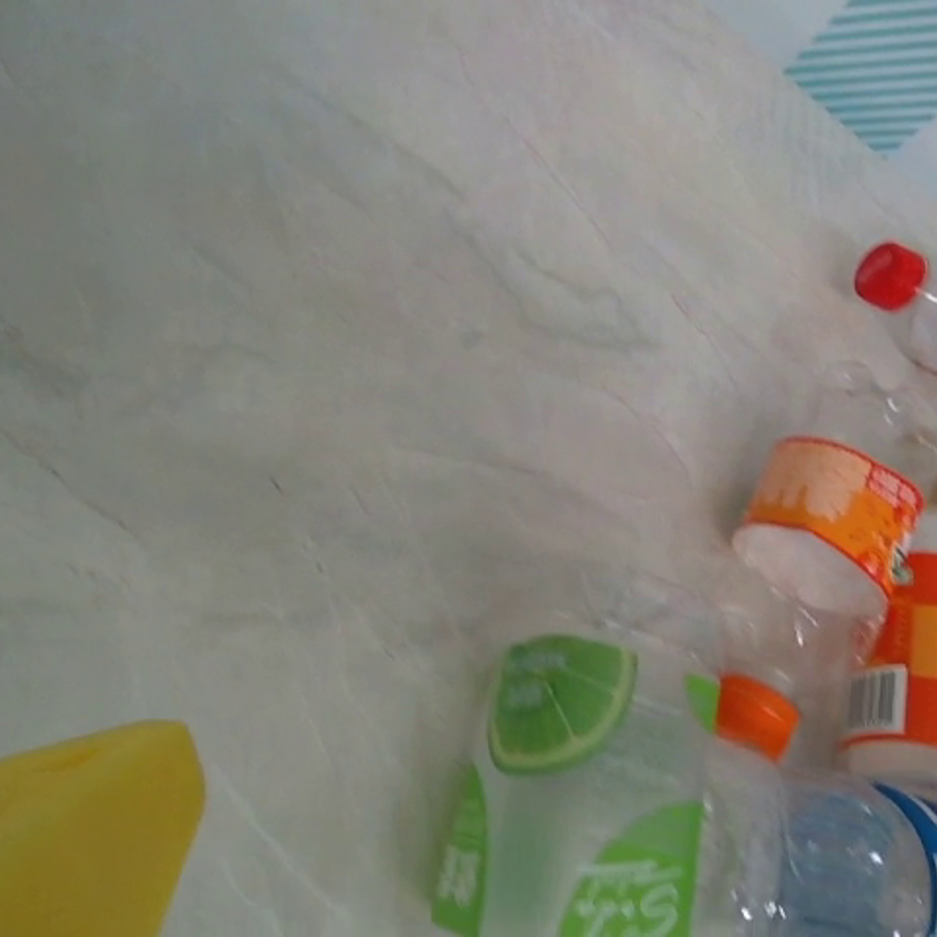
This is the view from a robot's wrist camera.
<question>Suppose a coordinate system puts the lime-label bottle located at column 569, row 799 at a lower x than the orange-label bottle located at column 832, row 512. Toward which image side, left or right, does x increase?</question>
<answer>right</answer>
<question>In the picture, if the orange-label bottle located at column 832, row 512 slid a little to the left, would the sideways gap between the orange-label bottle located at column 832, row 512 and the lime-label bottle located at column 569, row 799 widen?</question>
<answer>no</answer>
